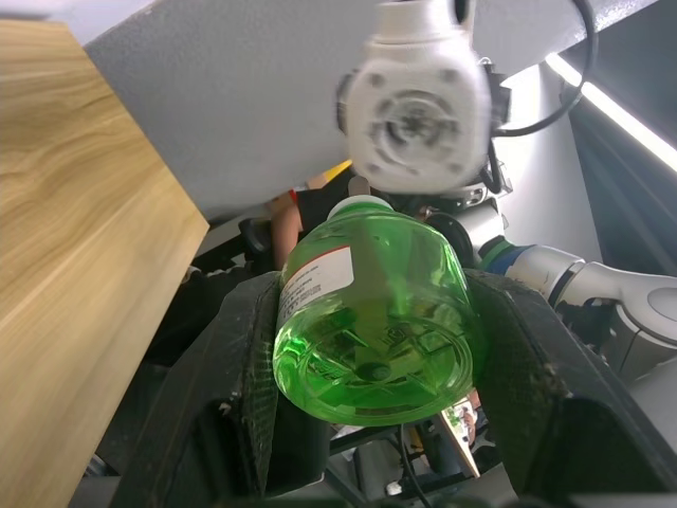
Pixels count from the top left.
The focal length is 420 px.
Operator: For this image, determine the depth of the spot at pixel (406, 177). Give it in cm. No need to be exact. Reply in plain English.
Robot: From the look of it, the spot at pixel (406, 177) is 16 cm from the camera.
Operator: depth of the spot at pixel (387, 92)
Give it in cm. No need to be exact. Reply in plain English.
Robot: The distance between the lens and the spot at pixel (387, 92) is 14 cm.
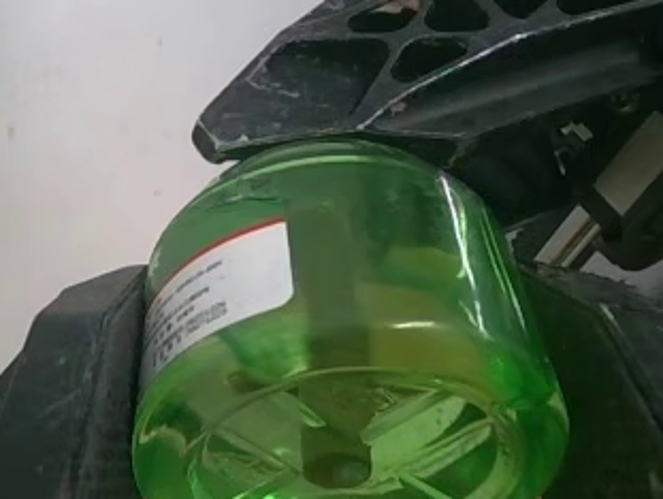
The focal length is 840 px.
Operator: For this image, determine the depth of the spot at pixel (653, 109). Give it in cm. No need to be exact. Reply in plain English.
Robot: From the look of it, the spot at pixel (653, 109) is 13 cm from the camera.
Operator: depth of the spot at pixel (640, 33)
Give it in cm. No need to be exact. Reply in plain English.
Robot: The distance between the lens and the spot at pixel (640, 33) is 11 cm.
